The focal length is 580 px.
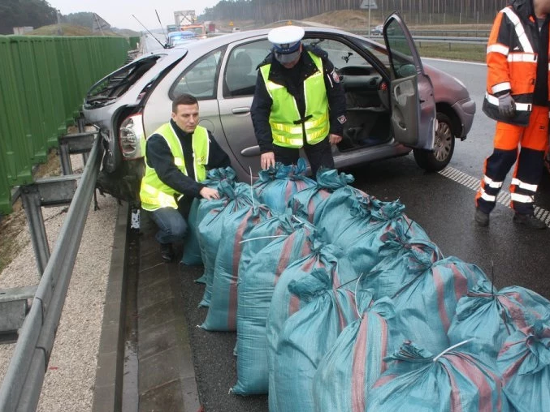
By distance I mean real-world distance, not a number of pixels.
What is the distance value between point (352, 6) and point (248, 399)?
73.4 metres

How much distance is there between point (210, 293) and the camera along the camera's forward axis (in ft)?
12.1

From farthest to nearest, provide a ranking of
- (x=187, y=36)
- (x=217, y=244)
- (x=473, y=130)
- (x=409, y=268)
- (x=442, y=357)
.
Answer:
(x=187, y=36) > (x=473, y=130) > (x=217, y=244) > (x=409, y=268) > (x=442, y=357)

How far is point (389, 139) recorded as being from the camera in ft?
20.1

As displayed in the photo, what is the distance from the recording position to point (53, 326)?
2.38 metres

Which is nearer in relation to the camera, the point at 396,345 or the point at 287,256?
the point at 396,345

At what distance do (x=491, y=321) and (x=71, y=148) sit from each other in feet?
17.9

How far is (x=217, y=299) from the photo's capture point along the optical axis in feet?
11.0

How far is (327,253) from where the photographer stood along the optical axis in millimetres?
2638

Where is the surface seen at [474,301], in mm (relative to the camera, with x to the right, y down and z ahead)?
(712, 342, 2100)

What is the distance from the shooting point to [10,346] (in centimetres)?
404

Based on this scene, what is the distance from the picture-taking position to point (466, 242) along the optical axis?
464 cm

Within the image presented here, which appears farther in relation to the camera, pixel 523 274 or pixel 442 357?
pixel 523 274

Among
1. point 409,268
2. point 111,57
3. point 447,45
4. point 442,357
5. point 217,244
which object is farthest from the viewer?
point 447,45

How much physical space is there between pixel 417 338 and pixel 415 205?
346 centimetres

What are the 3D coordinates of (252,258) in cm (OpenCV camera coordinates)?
(-12, 27, 297)

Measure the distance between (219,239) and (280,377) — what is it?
1.34 m

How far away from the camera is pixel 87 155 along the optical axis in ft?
25.9

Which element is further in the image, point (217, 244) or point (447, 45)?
point (447, 45)

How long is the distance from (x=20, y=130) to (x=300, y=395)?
8.98ft

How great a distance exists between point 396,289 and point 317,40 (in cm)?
402

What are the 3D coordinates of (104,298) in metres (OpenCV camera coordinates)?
(-1.22, 0.67, 4.14)

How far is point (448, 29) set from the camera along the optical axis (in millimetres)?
39208
